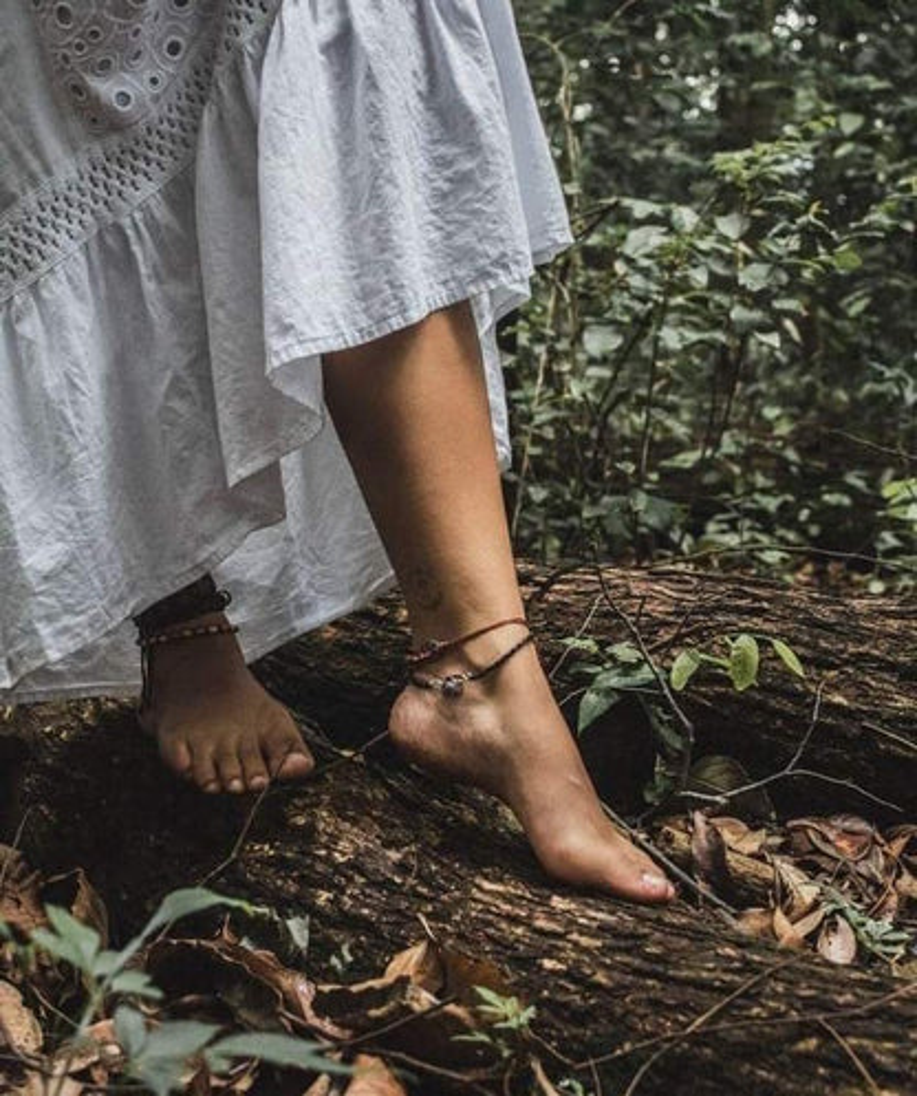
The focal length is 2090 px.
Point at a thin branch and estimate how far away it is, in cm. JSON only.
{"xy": [706, 1019], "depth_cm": 116.2}
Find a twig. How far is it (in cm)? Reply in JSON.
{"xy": [655, 675], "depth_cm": 154.9}
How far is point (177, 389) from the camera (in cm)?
142.1
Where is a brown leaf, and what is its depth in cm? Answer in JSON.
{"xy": [236, 982], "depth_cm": 127.0}
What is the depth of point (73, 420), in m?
1.394
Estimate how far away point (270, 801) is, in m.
1.452
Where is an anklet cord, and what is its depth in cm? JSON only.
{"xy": [468, 675], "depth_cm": 139.9}
